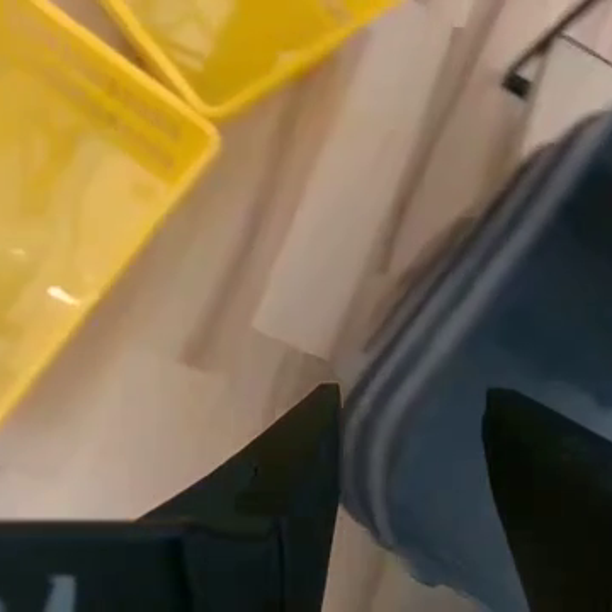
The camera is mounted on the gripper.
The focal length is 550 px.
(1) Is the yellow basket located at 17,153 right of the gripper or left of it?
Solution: To line up with the yellow basket located at 17,153, the gripper must shift left.
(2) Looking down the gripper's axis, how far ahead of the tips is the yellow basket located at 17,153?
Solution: Measured along the approach axis, the fingertips are short of the yellow basket located at 17,153 by 0.153 m.
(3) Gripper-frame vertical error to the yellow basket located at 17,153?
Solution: In the wrist view, the vertical jog that puts the tool tip in line with the yellow basket located at 17,153 is 0.035 m up.
